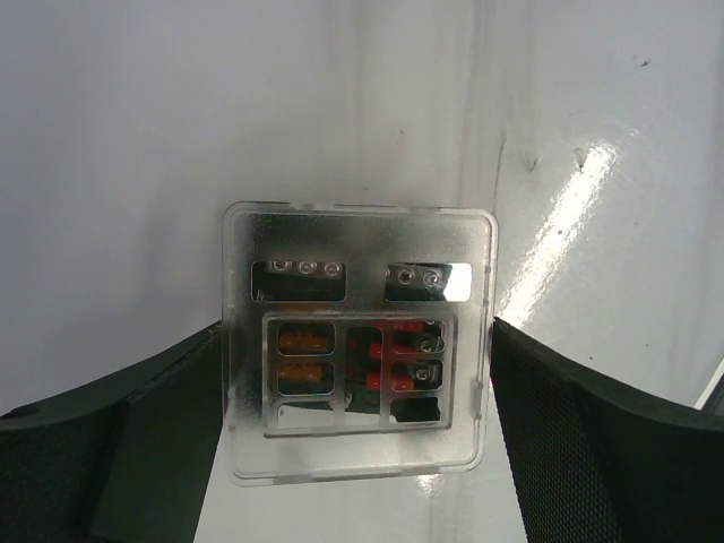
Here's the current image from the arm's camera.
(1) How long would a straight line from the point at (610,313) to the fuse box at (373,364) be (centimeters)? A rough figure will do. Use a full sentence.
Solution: The distance of the point at (610,313) from the fuse box at (373,364) is about 13 cm.
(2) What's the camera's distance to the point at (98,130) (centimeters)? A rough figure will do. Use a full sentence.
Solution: Along the camera's viewing axis, the point at (98,130) is 19 cm out.
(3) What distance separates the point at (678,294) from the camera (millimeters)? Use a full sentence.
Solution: In camera coordinates, the point at (678,294) has a depth of 211 mm.
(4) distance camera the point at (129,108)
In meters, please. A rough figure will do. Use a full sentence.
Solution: The point at (129,108) is at a depth of 0.19 m.
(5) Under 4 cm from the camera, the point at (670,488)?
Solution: no
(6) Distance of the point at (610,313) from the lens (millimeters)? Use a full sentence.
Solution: The point at (610,313) is at a depth of 211 mm.
